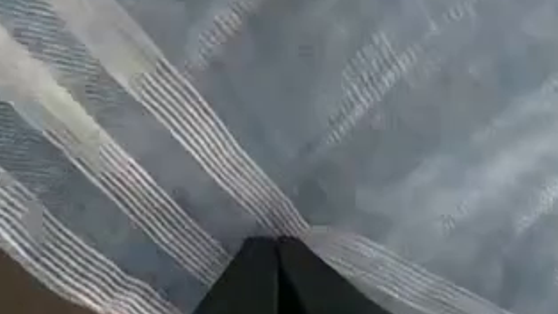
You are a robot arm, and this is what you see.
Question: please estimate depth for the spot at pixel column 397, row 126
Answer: The estimated depth of the spot at pixel column 397, row 126 from the camera is 10.8cm.

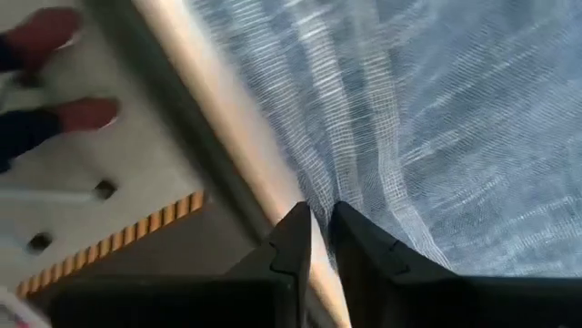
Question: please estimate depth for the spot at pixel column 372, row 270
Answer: The estimated depth of the spot at pixel column 372, row 270 from the camera is 6.6cm.

